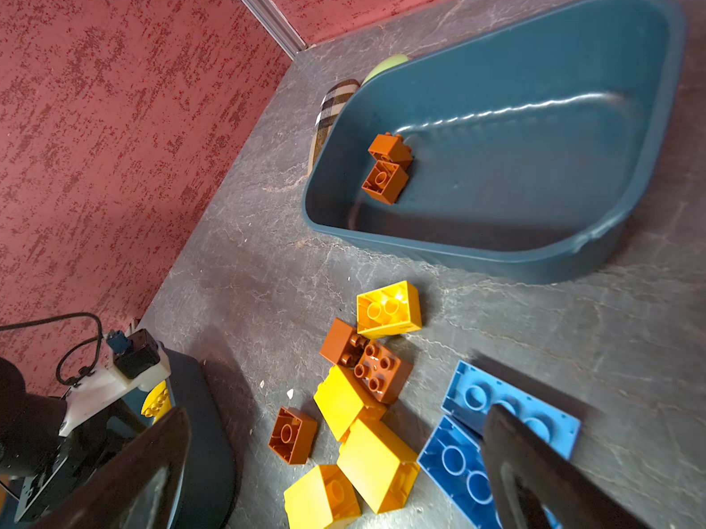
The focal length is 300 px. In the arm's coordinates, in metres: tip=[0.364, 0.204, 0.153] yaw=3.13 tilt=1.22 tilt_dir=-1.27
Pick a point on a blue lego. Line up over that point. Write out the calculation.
Blue lego: pixel (450, 457)
Spot straight below the gripper: (464, 452)
Error right in the image: about -0.009 m
Error up in the image: about -0.001 m
Image right, in the arm's axes = (cos(yaw), sin(yaw)) = (cos(3.13), sin(3.13)) = (-1.000, 0.012)
Image up, in the arm's axes = (-sin(yaw), cos(yaw)) = (-0.012, -1.000)
Move = error right * image right + error up * image up = -0.009 * (-1.000, 0.012) + (-0.001) * (-0.012, -1.000) = (0.009, 0.001) m
Goal = tip + move = (0.364, 0.204) + (0.009, 0.001) = (0.373, 0.205) m
Length of the move = sqrt(0.009^2 + 0.001^2) = 0.009 m
Lined up to begin with (within 0.02 m)? 0.009 < 0.02, so yes
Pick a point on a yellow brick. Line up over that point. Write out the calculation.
Yellow brick: pixel (376, 463)
Spot straight below the gripper: (464, 452)
Error right in the image: about -0.052 m
Error up in the image: about -0.003 m
Image right, in the arm's axes = (cos(yaw), sin(yaw)) = (cos(3.13), sin(3.13)) = (-1.000, 0.012)
Image up, in the arm's axes = (-sin(yaw), cos(yaw)) = (-0.012, -1.000)
Move = error right * image right + error up * image up = -0.052 * (-1.000, 0.012) + (-0.003) * (-0.012, -1.000) = (0.052, 0.002) m
Goal = tip + move = (0.364, 0.204) + (0.052, 0.002) = (0.416, 0.206) m
Length of the move = sqrt(0.052^2 + 0.002^2) = 0.052 m
Lined up to begin with (within 0.02 m)? 0.052 >= 0.02, so no
